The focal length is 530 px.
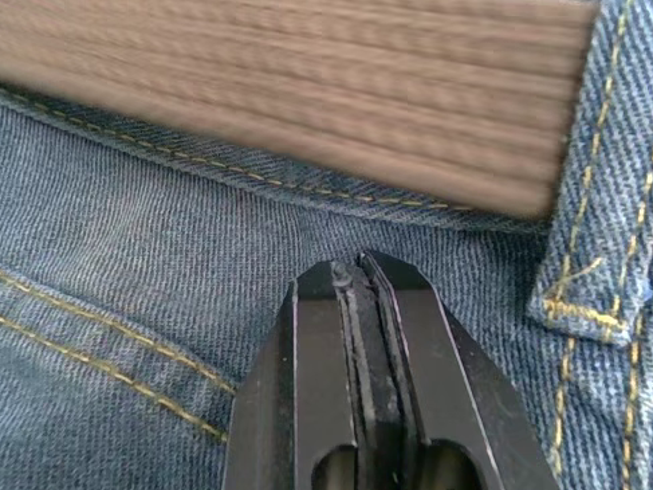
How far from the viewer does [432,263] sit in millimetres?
96

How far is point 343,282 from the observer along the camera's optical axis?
0.252 feet

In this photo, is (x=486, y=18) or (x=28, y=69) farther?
(x=28, y=69)

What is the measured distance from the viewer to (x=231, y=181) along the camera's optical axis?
0.337 feet

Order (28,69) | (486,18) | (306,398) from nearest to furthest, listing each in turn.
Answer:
(306,398)
(486,18)
(28,69)

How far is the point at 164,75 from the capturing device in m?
0.10

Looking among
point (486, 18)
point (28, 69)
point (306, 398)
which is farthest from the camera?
point (28, 69)

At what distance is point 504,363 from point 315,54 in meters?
0.06

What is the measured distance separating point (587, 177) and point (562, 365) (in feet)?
0.09

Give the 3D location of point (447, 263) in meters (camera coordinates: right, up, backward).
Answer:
(0.022, -0.003, -0.095)

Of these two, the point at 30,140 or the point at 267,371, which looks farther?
the point at 30,140

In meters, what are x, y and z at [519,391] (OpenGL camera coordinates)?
(0.031, -0.023, -0.084)

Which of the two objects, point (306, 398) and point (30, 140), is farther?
point (30, 140)

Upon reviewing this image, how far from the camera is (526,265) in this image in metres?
0.09

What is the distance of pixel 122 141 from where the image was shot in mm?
109

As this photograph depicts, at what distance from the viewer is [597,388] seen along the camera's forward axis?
78 mm

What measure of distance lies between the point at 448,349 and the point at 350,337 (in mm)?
12

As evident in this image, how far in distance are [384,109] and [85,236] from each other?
0.214 ft

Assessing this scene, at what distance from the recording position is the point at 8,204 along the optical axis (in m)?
0.11

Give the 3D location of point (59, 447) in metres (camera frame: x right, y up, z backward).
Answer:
(-0.043, -0.033, -0.086)

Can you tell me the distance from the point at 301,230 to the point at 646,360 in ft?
0.20

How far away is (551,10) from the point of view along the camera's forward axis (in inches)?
3.19
